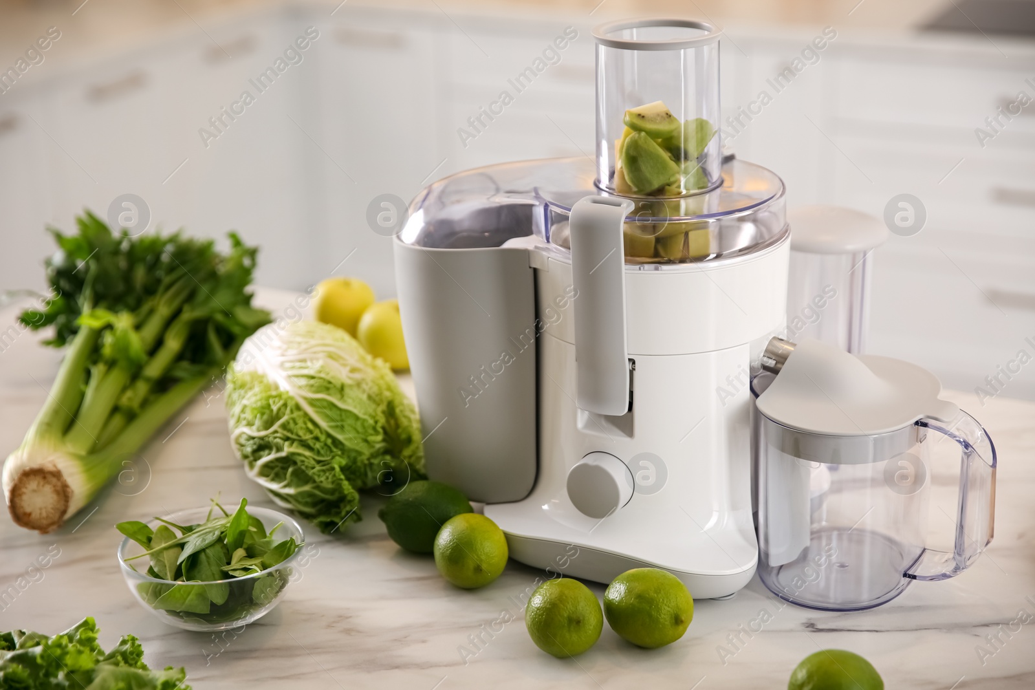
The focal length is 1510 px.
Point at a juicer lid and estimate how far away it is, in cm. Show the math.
Pixel: (569, 182)
Edges: (411, 207), (784, 219)
Apparent size = sqrt((784 - 411)^2 + (219 - 207)^2) = 373 px
True size ≈ 28.4 cm
Distance from the camera = focal length * true size / apparent size = 1510 * 28.4 / 373 = 115.0 cm
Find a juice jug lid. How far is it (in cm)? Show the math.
Pixel: (852, 392)
Edges: (767, 388), (957, 407)
Apparent size = sqrt((957 - 767)^2 + (407 - 388)^2) = 191 px
True size ≈ 13.5 cm
Distance from the camera = focal length * true size / apparent size = 1510 * 13.5 / 191 = 106.7 cm
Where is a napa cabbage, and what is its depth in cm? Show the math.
Pixel: (321, 420)
Edges: (251, 337), (383, 493)
Apparent size = sqrt((383 - 251)^2 + (493 - 337)^2) = 204 px
True size ≈ 16.6 cm
Distance from the camera = focal length * true size / apparent size = 1510 * 16.6 / 204 = 122.9 cm
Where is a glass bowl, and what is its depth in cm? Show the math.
Pixel: (240, 589)
Edges: (130, 589), (294, 570)
Apparent size = sqrt((294 - 130)^2 + (589 - 570)^2) = 165 px
True size ≈ 11.6 cm
Distance from the camera = focal length * true size / apparent size = 1510 * 11.6 / 165 = 106.2 cm
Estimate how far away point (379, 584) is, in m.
1.135
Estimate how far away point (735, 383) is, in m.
1.100
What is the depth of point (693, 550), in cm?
109.9
